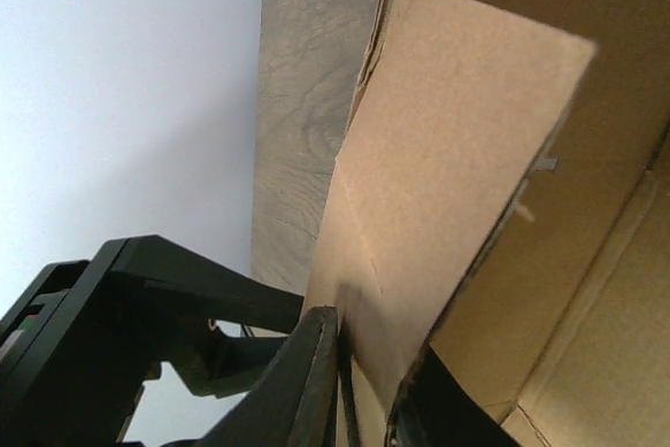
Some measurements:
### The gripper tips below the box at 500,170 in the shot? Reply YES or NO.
YES.

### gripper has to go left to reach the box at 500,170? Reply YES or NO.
NO.

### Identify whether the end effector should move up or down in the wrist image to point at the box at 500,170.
up

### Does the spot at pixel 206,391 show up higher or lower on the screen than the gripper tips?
Lower.

